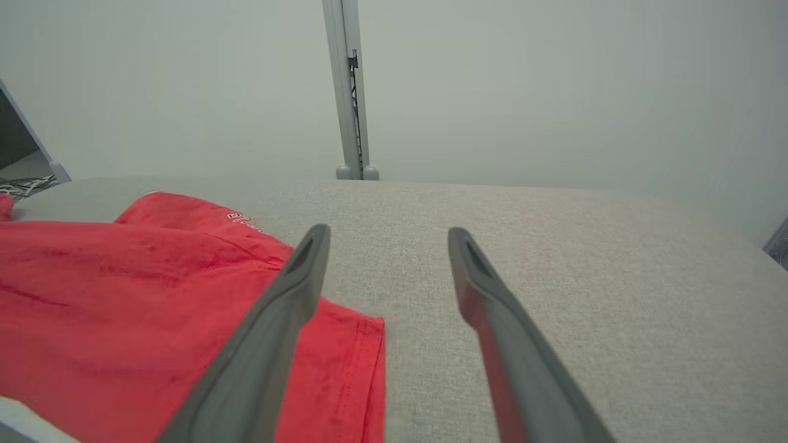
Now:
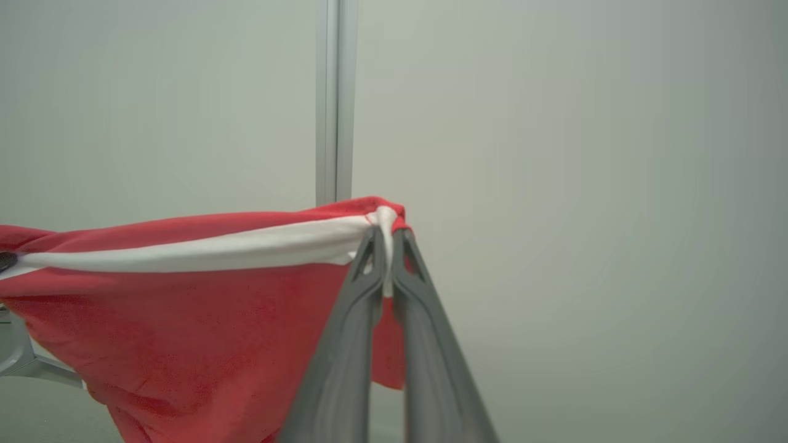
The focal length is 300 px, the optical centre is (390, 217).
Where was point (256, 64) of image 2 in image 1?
out of view
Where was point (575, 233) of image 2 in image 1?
out of view
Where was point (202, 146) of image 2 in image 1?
out of view
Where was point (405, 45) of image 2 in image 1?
out of view
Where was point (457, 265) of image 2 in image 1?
[481, 20]
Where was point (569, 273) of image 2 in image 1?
[591, 13]
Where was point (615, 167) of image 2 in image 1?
out of view
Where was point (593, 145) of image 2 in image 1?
out of view
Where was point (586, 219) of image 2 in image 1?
out of view
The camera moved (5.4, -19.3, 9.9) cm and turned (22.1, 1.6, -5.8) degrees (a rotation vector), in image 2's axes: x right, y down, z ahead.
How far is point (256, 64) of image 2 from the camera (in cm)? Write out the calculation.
Match in image 1: out of view, so can't triangulate
Depth ≈ 51.0 cm
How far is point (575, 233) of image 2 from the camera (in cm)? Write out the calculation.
Match in image 1: out of view, so can't triangulate
Depth ≈ 47.4 cm
